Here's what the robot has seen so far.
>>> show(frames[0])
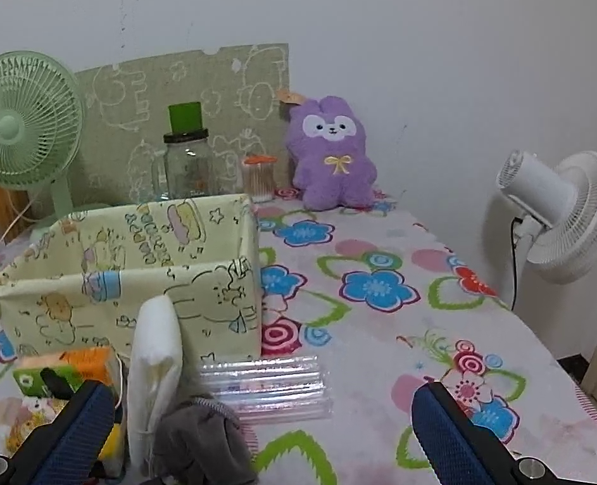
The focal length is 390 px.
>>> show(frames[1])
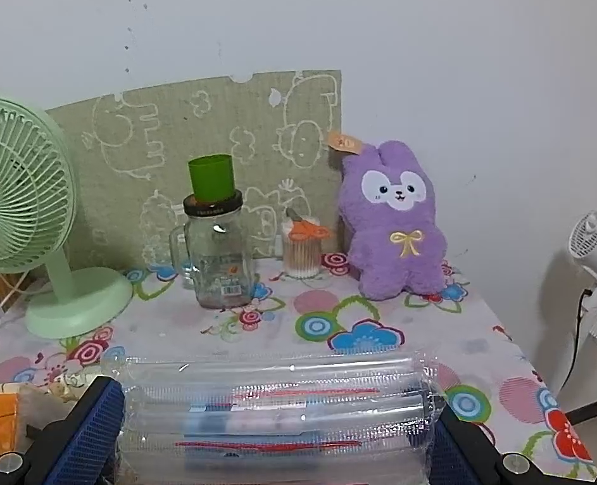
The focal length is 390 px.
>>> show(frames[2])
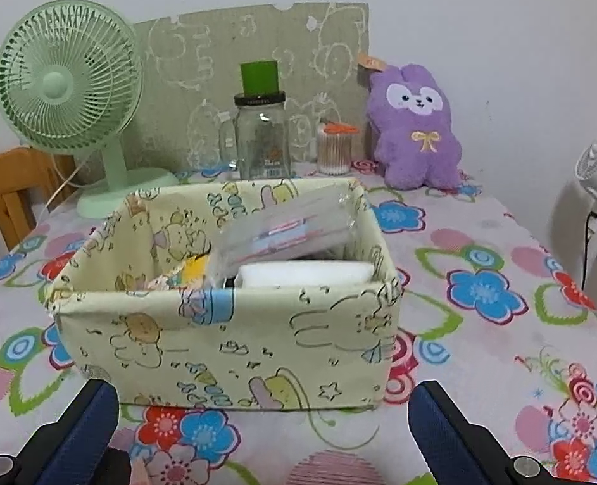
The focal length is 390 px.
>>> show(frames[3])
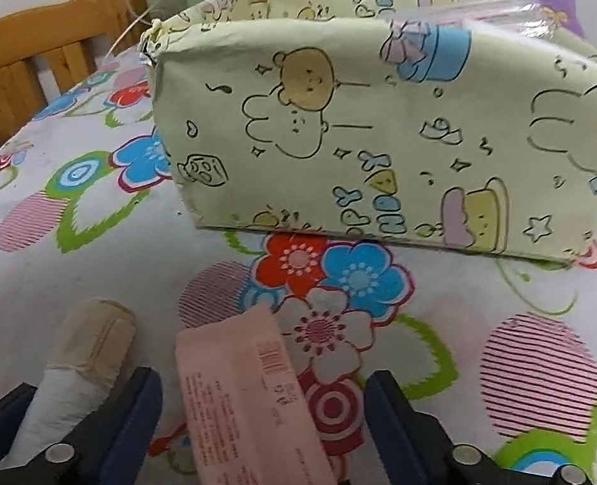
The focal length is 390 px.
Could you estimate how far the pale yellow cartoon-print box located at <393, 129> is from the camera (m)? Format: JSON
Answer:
{"answer_m": 0.130}
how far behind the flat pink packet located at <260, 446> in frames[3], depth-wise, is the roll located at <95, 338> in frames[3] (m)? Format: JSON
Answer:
{"answer_m": 0.023}
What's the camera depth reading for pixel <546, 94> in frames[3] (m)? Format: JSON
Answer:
{"answer_m": 0.105}
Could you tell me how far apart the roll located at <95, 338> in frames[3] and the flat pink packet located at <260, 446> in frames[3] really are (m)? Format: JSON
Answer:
{"answer_m": 0.072}
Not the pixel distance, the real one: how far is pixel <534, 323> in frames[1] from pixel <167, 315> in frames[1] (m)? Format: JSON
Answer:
{"answer_m": 0.744}
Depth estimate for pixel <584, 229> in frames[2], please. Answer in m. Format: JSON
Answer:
{"answer_m": 0.754}
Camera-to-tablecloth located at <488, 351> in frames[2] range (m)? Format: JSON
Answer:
{"answer_m": 0.265}
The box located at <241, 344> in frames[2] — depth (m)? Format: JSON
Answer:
{"answer_m": 0.196}
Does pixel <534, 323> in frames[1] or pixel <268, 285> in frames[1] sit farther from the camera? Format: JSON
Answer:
{"answer": "pixel <534, 323> in frames[1]"}
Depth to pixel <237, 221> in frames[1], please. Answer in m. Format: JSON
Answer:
{"answer_m": 0.451}
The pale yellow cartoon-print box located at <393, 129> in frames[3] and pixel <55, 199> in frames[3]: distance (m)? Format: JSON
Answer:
{"answer_m": 0.212}
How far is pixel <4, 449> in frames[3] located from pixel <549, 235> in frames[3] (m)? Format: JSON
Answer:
{"answer_m": 0.227}
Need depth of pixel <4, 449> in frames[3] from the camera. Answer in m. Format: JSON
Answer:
{"answer_m": 0.089}
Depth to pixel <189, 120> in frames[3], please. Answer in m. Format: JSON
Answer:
{"answer_m": 0.136}
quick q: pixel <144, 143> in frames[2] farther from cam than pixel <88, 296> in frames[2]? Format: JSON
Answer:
{"answer": true}
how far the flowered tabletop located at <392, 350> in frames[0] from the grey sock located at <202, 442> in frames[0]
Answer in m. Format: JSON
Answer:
{"answer_m": 0.175}
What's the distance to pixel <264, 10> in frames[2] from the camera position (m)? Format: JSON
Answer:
{"answer_m": 0.553}
